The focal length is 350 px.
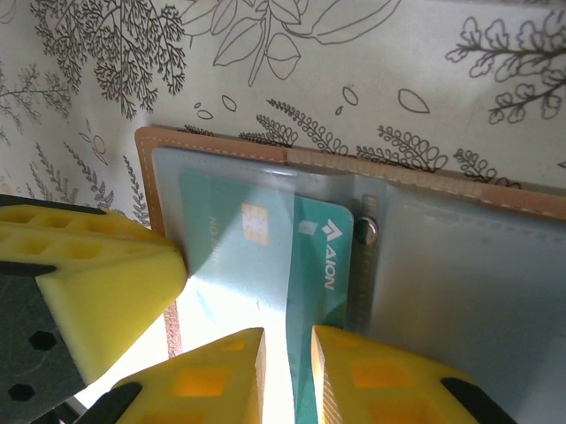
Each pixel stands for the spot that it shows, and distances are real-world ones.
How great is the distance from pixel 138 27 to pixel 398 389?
11.4 centimetres

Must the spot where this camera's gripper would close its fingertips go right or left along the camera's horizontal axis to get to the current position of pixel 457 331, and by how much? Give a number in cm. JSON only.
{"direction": "right", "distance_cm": 3.5}

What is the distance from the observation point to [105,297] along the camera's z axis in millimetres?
92

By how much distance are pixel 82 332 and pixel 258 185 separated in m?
0.060

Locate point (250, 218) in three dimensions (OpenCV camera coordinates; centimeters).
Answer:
(-0.9, 0.2, 9.2)

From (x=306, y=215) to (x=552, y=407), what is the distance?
0.205ft

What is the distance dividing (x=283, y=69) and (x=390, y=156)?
1.26 inches

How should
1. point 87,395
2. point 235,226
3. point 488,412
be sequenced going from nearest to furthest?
point 488,412 < point 235,226 < point 87,395

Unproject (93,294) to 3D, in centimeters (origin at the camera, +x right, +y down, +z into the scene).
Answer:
(-5.0, 2.2, 8.9)

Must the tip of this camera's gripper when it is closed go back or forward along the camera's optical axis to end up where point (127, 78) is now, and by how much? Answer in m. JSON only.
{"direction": "forward", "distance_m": 0.018}

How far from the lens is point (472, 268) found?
6.5 cm

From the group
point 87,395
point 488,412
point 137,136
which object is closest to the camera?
point 488,412

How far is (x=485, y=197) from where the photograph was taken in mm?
64

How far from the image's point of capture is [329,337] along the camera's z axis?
81 millimetres

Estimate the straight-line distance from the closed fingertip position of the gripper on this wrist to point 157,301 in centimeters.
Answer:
4.3

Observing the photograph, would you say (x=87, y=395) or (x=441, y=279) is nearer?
(x=441, y=279)

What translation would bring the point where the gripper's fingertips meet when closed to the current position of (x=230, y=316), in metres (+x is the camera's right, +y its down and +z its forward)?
(-0.019, -0.001, 0.019)

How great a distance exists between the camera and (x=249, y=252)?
3.78 inches

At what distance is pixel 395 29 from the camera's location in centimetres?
6.4

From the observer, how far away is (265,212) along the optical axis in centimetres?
8.8

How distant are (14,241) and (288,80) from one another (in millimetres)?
85

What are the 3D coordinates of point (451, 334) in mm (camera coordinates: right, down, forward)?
(35, 26, 72)

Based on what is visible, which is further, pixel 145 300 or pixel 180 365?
pixel 145 300

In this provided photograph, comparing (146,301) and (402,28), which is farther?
(146,301)

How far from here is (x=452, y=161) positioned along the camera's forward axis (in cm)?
6.7

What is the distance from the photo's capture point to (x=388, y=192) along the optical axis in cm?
7.2
